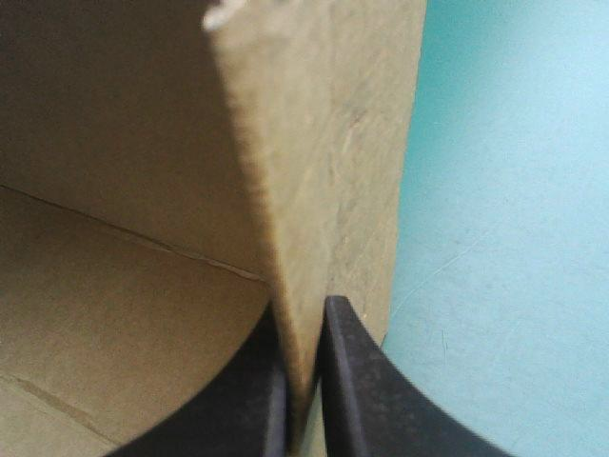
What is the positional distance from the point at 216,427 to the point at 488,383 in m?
0.174

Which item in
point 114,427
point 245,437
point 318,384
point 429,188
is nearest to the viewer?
point 245,437

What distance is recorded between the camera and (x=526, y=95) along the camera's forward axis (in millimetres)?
297

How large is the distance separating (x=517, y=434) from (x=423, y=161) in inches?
5.90

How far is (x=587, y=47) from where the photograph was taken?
311mm

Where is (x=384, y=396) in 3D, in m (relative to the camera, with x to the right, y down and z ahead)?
(0.013, 0.030, 0.075)

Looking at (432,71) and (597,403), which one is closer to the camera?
(597,403)

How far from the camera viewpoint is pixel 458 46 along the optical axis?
1.093 ft

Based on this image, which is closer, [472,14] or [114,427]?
[114,427]

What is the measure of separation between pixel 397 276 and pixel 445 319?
0.103ft

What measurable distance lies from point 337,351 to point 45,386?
0.174 metres

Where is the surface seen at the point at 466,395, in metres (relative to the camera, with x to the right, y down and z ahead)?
(0.070, 0.082, 0.204)

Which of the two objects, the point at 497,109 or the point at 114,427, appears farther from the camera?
the point at 497,109

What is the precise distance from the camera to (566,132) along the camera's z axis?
276 mm

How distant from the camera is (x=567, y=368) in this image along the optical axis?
204 millimetres

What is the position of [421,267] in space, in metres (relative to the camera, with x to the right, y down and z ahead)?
(0.060, 0.031, 0.242)

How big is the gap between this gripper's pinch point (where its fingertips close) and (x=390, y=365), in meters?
0.039

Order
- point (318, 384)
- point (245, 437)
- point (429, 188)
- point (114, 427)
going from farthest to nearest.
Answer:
point (429, 188) > point (114, 427) > point (318, 384) > point (245, 437)

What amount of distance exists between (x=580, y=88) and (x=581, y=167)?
6.3 centimetres

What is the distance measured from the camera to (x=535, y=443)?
0.623 ft

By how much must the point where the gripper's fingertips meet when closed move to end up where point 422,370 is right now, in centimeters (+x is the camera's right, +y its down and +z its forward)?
(5.2, 4.2, 9.0)

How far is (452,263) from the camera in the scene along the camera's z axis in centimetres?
24.1

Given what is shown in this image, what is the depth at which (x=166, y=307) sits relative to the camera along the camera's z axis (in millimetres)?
222

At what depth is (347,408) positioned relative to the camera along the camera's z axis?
7.2cm

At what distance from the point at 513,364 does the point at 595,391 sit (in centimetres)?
3.2

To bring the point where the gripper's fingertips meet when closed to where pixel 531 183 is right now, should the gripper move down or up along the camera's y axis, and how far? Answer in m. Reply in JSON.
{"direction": "up", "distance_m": 0.045}

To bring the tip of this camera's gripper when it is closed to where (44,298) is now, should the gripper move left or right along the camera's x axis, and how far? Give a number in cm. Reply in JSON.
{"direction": "left", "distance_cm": 12.8}
